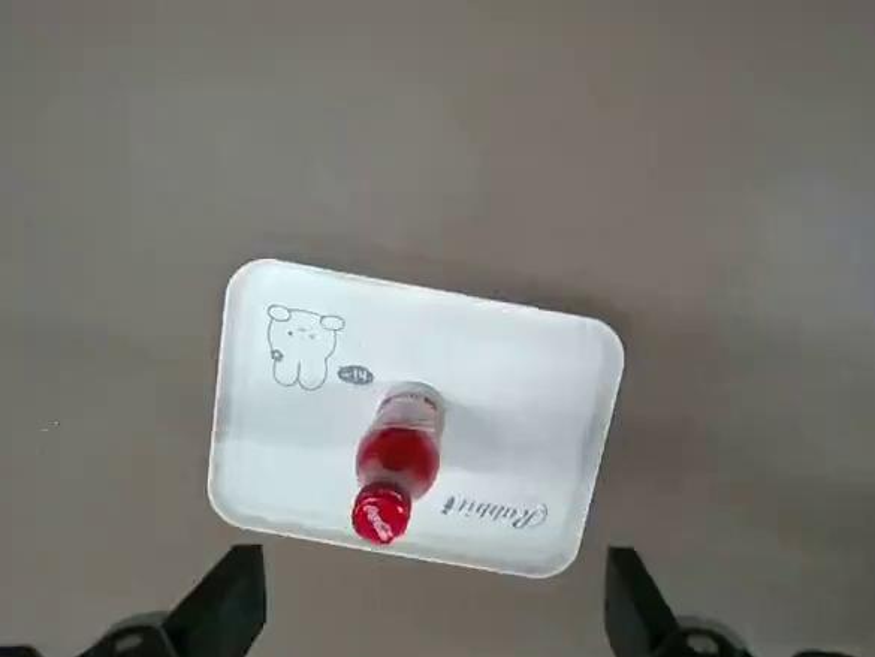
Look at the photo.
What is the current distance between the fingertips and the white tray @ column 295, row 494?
35.6 centimeters in a straight line.
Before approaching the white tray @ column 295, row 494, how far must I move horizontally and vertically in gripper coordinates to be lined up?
It's 14.1 centimeters left and 9.6 centimeters down.
